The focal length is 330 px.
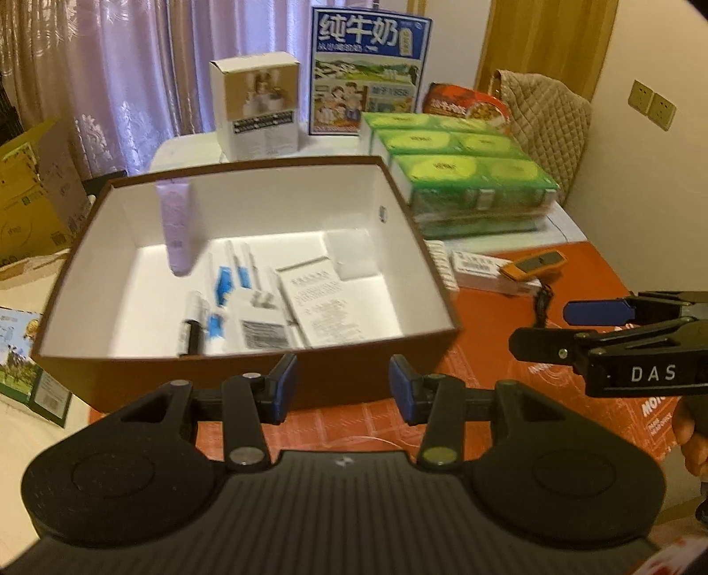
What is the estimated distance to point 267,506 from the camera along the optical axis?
46 millimetres

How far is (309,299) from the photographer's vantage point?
0.331 metres

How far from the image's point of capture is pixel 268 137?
1.784 feet

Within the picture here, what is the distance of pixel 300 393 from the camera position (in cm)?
25.6

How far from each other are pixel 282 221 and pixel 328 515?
0.406m

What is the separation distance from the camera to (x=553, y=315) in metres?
0.384

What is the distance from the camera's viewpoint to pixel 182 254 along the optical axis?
1.210ft

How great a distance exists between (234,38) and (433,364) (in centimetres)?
151.4

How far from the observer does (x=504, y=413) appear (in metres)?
0.072

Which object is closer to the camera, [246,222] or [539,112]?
[246,222]

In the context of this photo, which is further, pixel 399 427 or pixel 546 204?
pixel 546 204

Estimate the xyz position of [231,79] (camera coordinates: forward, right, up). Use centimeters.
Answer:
(42.8, -17.9, 31.7)

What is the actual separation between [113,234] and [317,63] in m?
0.469

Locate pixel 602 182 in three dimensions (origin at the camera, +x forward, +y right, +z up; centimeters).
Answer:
(81.1, 85.3, 32.5)

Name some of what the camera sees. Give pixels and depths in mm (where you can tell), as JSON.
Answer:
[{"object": "white carton", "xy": [482, 268], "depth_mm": 398}, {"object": "lilac tube", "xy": [177, 226], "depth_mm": 356}, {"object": "orange mat", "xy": [505, 357]}, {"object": "printed leaflet", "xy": [319, 301], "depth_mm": 330}, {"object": "barcoded packet", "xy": [266, 334], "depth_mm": 292}, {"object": "brown box", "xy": [325, 374], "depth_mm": 232}]

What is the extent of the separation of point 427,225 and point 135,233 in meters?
0.401

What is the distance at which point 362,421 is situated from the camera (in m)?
0.288

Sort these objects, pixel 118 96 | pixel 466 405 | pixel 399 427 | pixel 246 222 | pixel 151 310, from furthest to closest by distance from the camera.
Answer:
pixel 118 96, pixel 246 222, pixel 151 310, pixel 399 427, pixel 466 405
